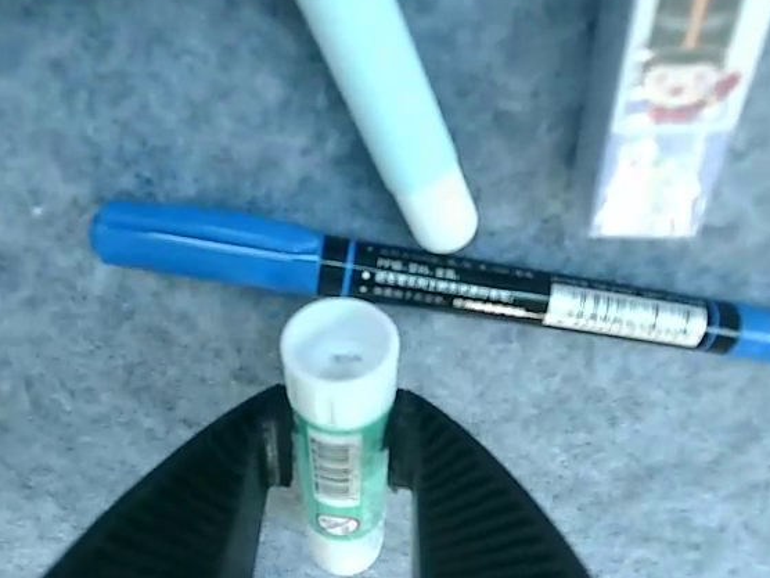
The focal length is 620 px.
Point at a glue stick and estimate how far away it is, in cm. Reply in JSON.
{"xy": [338, 343], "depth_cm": 10.5}
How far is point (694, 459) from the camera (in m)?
0.146
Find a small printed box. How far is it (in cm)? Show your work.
Position in the image: (683, 21)
Endpoints: (591, 83), (741, 106)
Apparent size = sqrt((741 - 591)^2 + (106 - 83)^2) = 152 px
True size: about 2.0 cm
Distance = focal length * true size / apparent size = 620 * 2.0 / 152 = 8.2 cm
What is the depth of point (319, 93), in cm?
9.9
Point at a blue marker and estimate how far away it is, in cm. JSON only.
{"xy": [222, 246], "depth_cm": 10.6}
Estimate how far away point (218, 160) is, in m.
0.108
